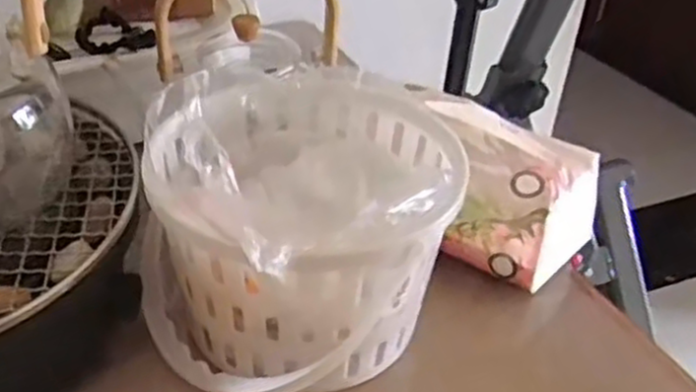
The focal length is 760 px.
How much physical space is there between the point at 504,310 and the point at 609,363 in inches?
2.97

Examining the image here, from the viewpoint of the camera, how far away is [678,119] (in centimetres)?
219.7

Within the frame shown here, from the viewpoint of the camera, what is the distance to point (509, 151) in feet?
1.686

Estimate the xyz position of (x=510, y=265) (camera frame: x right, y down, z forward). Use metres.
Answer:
(0.106, 0.048, 0.521)

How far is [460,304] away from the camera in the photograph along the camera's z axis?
20.60 inches

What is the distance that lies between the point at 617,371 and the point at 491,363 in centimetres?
7.3

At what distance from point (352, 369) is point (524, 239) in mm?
149

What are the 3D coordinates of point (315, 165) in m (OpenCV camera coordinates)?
(-0.020, -0.017, 0.448)

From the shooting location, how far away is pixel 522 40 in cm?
85.2

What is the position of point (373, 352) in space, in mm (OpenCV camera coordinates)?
(14, 91, 436)

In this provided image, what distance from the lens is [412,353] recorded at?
476mm

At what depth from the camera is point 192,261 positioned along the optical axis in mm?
395

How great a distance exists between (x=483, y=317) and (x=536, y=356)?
46 millimetres

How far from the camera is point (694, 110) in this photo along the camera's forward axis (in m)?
2.319

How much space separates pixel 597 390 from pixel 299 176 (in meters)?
0.216

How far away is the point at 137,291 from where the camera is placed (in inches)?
17.81

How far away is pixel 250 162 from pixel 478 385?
202 mm

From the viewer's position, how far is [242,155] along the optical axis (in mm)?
501
